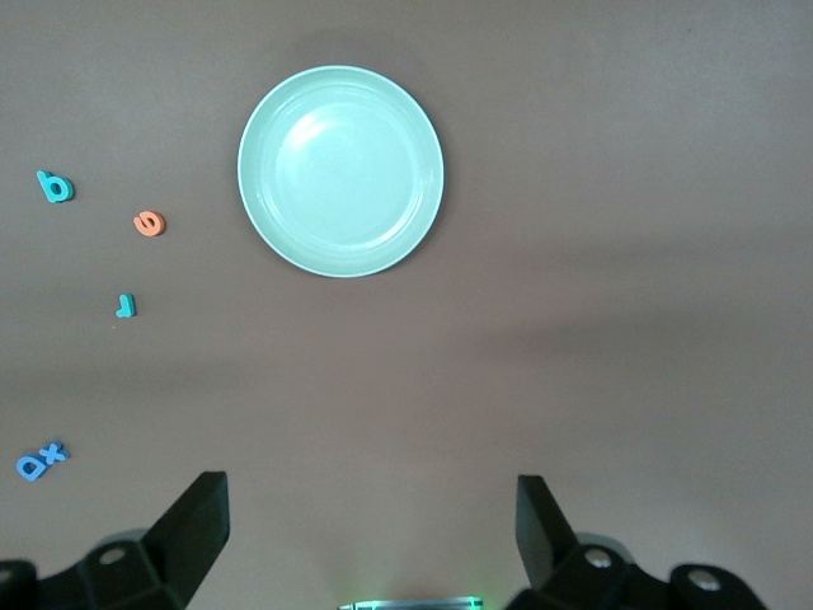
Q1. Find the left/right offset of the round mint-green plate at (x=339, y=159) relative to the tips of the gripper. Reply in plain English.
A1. About 56 mm to the left.

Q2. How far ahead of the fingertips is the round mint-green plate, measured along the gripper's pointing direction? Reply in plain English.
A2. 348 mm along the approach axis.

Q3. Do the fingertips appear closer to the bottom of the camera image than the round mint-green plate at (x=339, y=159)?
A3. Yes.

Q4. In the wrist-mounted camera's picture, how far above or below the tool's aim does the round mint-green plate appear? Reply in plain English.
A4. 168 mm up in the wrist view.

